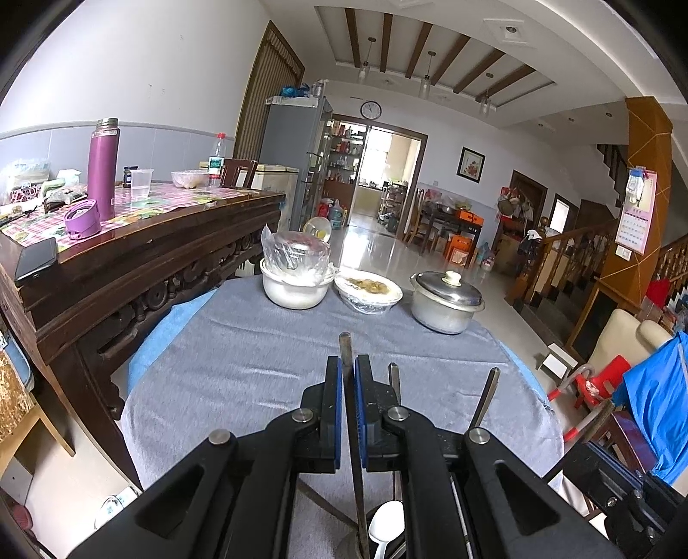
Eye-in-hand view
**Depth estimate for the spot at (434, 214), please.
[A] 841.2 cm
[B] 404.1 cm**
[B] 404.1 cm

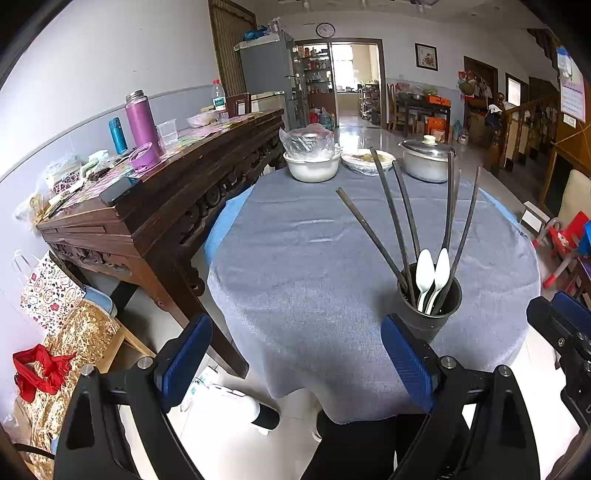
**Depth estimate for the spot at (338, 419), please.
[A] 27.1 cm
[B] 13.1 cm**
[A] 27.1 cm

